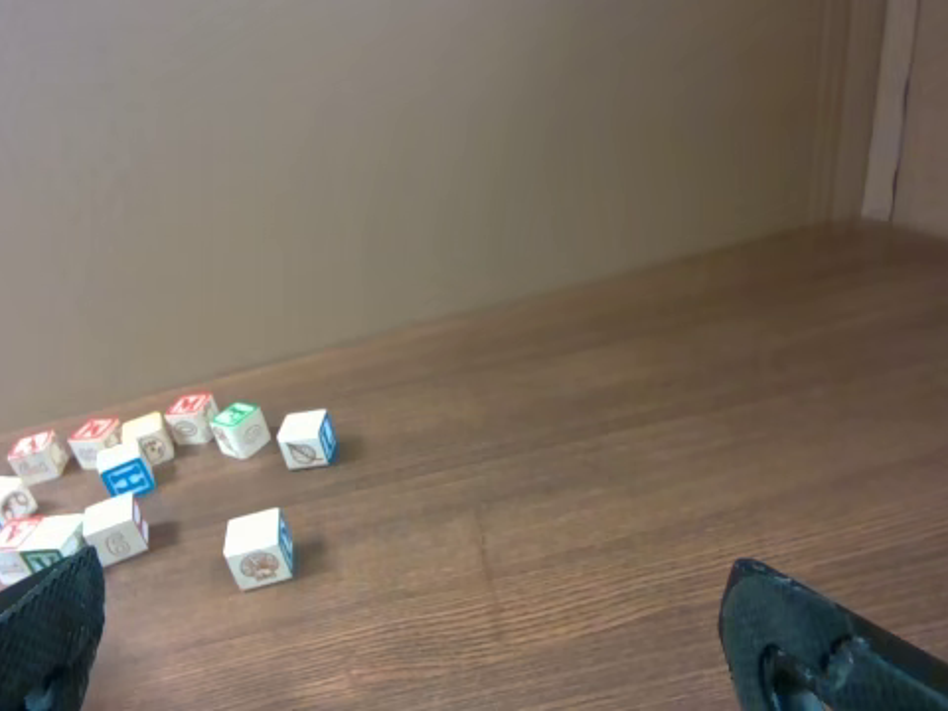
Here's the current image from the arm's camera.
- With fingers that open to 2 centimeters, is the blue-lettered cube at column 307, row 433 narrow enough for the gripper to close around it?
= no
- Given a 8.8 centimeters finger opening, is the pale cream cube at column 117, row 534 too wide?
= no
- If the pale cream cube at column 117, row 534 stays put, which way does the blue-lettered cube at column 307, row 433 go to reach it, right or left?
= left
